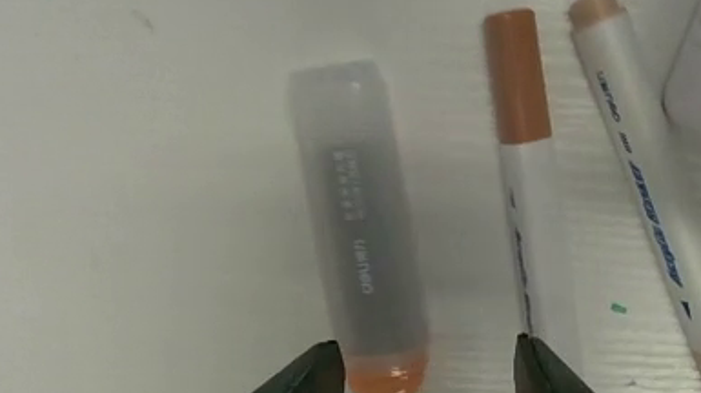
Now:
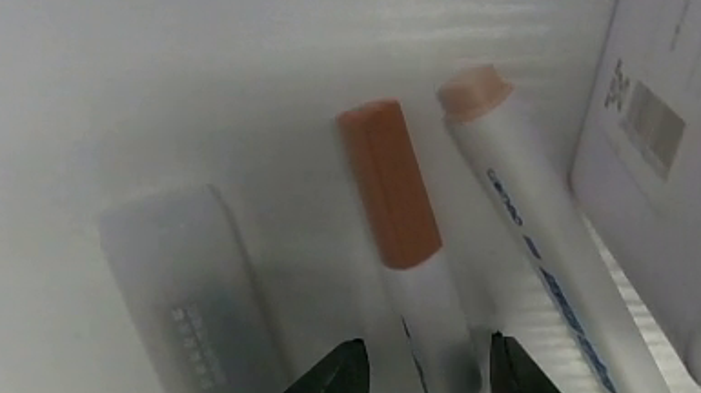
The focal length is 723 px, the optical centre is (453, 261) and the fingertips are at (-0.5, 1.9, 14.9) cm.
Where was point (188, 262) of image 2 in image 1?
[350, 124]
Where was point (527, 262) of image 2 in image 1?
[619, 156]
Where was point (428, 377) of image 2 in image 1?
[525, 242]
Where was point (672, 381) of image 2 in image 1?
out of view
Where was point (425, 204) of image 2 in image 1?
[542, 96]
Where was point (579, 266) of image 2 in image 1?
[663, 162]
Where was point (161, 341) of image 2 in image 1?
[319, 190]
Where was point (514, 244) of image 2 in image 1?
[609, 139]
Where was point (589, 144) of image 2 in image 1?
[685, 57]
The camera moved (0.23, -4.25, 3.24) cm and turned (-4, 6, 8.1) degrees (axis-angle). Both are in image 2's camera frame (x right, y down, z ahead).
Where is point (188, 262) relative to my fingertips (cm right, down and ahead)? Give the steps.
In image 1: (350, 124)
Lens distortion: small
Corrected for the turn = (350, 124) rotated by (4, -6, -8.1) degrees = (246, 89)
Parallax in y = 89 - 262 = -173 px
Pixels from centre = 89 - 261 = -172 px
Depth = (focal length * move down - pixels from centre * move ahead) / parallax = (723 * (-4.25) - (-172) * 3.24) / (-173) = (-3072.75 - (-557.28)) / (-173) = -2515.47 / (-173) = 14.5 cm
Right of the camera = (x - centre x) * depth / focal length = (188 - 453) * 14.5 / 723 = -5.3 cm
Down from the camera = (y - centre y) * depth / focal length = (262 - 261) * 14.5 / 723 = 0.0 cm
Offset = (right, down, depth) - fingertips = (-5.3, 0.0, 14.5) - (-0.5, 1.9, 14.9) = (-4.8, -1.9, -0.4) cm
Between the fingers? maybe
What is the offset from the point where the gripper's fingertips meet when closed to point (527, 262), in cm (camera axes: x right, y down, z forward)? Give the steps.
In image 1: (619, 156)
Lens distortion: small
Corrected for the turn = (619, 156) rotated by (4, -6, -8.1) degrees = (523, 89)
Parallax in y = 89 - 262 = -173 px
Pixels from centre = 89 - 261 = -172 px
Depth = (focal length * move down - pixels from centre * move ahead) / parallax = (723 * (-4.25) - (-172) * 3.24) / (-173) = (-3072.75 - (-557.28)) / (-173) = -2515.47 / (-173) = 14.5 cm
Right of the camera = (x - centre x) * depth / focal length = (527 - 453) * 14.5 / 723 = 1.5 cm
Down from the camera = (y - centre y) * depth / focal length = (262 - 261) * 14.5 / 723 = 0.0 cm
Offset = (right, down, depth) - fingertips = (1.5, 0.0, 14.5) - (-0.5, 1.9, 14.9) = (2.0, -1.9, -0.4) cm
Between the fingers? maybe
